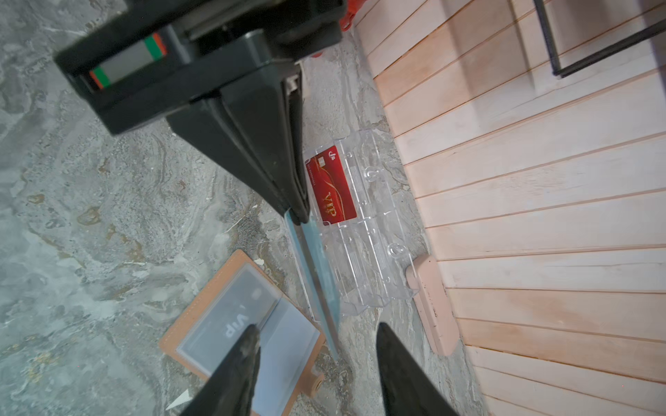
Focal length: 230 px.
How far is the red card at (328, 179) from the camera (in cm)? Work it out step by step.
Physical size ≈ 8.7 cm
Edge pixels: (320, 153), (341, 221)
Size in the image = √((341 - 320)² + (221 - 153)²) = 71 px
Depth = focal length · physical size / size in the image = 230 · 8.7 / 71 = 28.2 cm
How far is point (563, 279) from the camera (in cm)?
41.4
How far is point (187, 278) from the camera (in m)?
0.232
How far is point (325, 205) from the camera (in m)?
0.308
